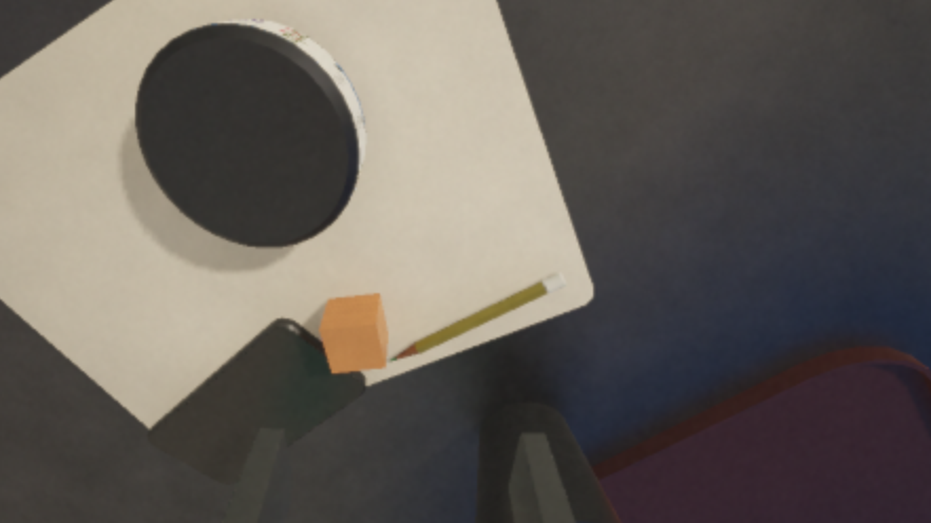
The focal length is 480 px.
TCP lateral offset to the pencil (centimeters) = right by 4.0
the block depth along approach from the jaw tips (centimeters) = 11.7
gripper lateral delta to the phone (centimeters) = left by 9.4
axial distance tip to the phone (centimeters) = 13.7
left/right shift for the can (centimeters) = left by 5.7
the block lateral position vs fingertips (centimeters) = left by 2.6
